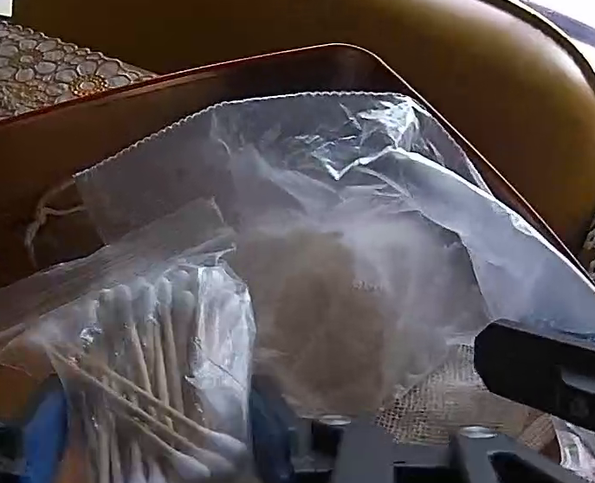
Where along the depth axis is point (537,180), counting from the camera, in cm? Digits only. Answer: 55.4
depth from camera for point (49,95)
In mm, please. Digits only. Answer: 308
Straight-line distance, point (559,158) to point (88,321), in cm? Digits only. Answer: 50.2
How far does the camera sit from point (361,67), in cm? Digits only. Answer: 25.6
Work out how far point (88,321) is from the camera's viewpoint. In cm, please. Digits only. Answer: 14.7
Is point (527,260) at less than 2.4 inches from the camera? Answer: no
